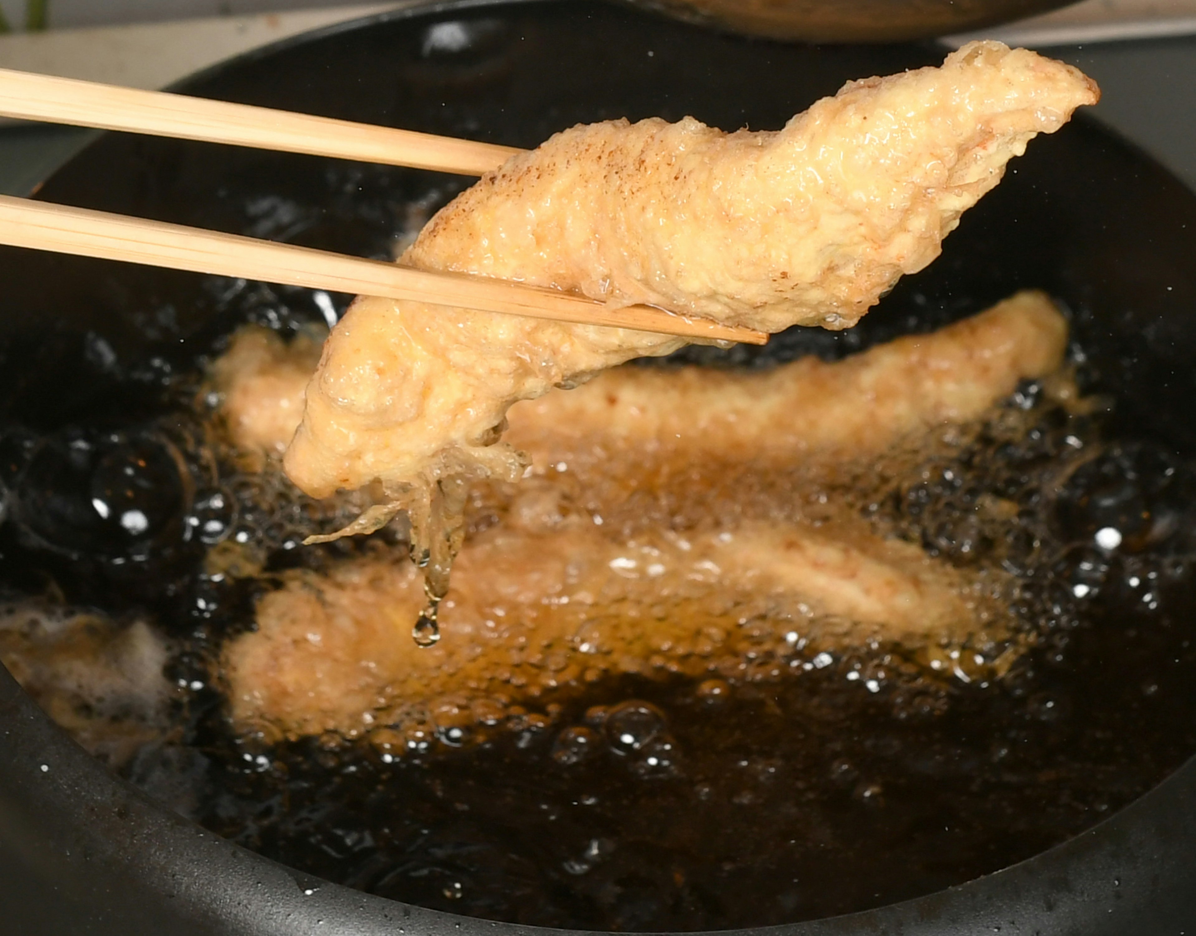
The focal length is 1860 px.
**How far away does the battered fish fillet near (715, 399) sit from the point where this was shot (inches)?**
Roughly 12.6 inches.

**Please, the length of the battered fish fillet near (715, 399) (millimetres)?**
I'd say 145 millimetres.

